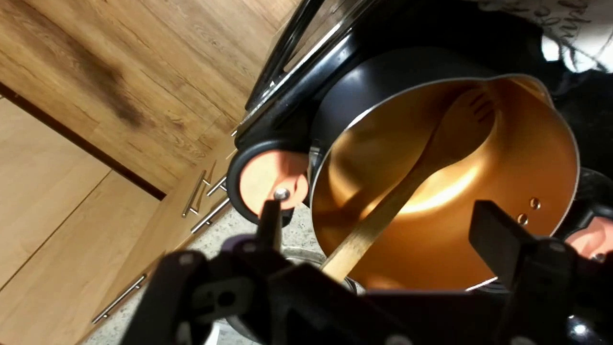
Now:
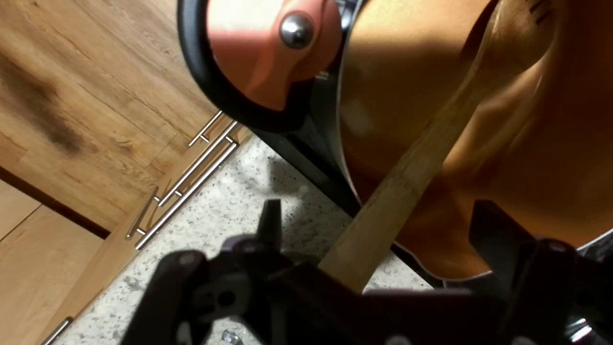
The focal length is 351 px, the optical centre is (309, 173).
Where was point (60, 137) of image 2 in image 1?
[125, 113]
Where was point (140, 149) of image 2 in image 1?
[190, 126]
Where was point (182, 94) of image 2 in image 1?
[226, 79]
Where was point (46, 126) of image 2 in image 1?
[114, 103]
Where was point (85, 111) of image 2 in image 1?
[145, 92]
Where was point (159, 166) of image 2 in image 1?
[206, 142]
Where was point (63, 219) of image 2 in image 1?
[128, 183]
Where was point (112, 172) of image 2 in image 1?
[166, 144]
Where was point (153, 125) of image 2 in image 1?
[201, 106]
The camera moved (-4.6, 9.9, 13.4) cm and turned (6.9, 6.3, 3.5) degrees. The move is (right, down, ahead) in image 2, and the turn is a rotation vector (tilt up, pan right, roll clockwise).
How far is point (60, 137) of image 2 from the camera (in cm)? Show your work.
Same point in image 1: (125, 113)
Lens distortion: small
Corrected for the turn = (125, 113) rotated by (-6.9, -6.3, -3.5) degrees = (73, 166)
Disparity in y = 166 - 137 = 29 px
Pixels from centre = 166 - 173 = -7 px
Depth = (focal length * move down - pixels from centre * move ahead) / disparity = (351 * 9.9 - (-7) * 13.4) / 29 = (3474.9 - (-93.8)) / 29 = 3568.7 / 29 = 123.1 cm
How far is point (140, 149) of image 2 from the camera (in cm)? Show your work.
Same point in image 1: (190, 126)
Lens distortion: small
Corrected for the turn = (190, 126) rotated by (-6.9, -6.3, -3.5) degrees = (145, 176)
Disparity in y = 176 - 149 = 27 px
Pixels from centre = 176 - 173 = 3 px
Depth = (focal length * move down - pixels from centre * move ahead) / disparity = (351 * 9.9 - 3 * 13.4) / 27 = (3474.9 - 40.2) / 27 = 3434.7 / 27 = 127.2 cm
